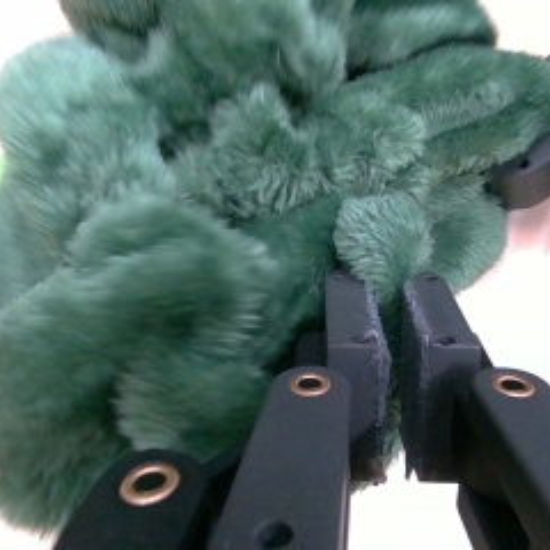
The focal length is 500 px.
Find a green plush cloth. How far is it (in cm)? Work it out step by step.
Pixel: (253, 143)
Endpoints: (12, 61), (308, 325)
Span in the image = √((308 − 12)² + (325 − 61)²) = 397 px
Actual span ≈ 6.5 cm
Distance = focal length × actual span / span in the image = 500 × 6.5 / 397 = 8.2 cm
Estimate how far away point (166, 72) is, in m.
0.09
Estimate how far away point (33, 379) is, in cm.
7.1
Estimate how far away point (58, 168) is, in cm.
7.9
